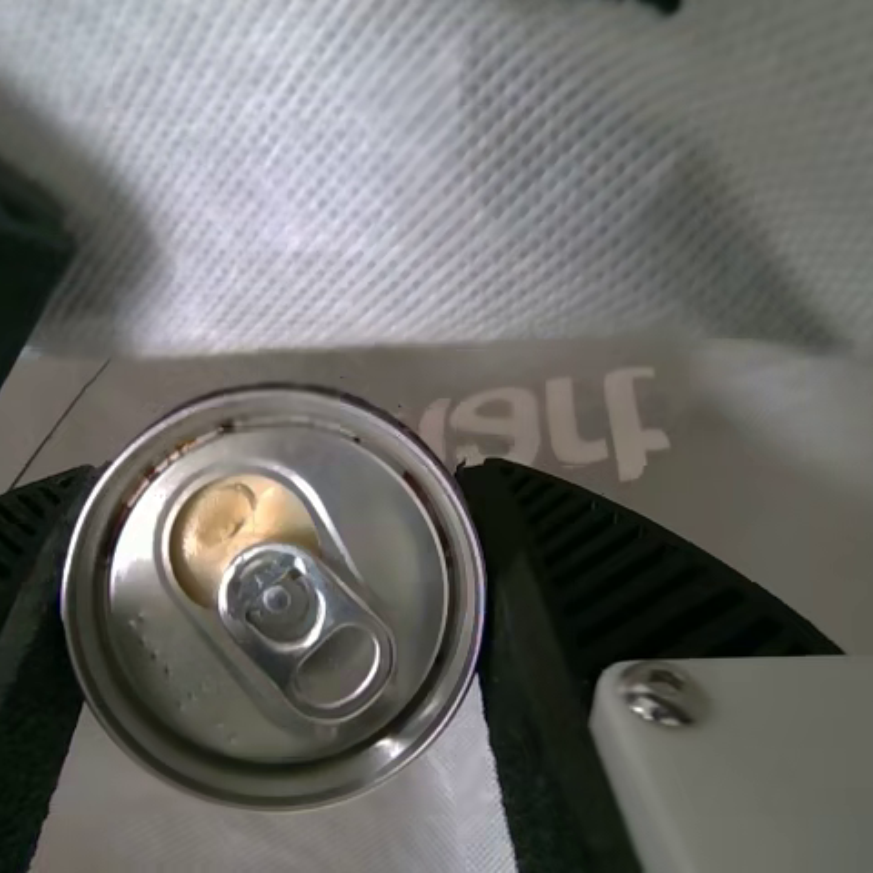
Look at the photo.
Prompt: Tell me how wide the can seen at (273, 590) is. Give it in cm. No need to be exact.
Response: 5cm

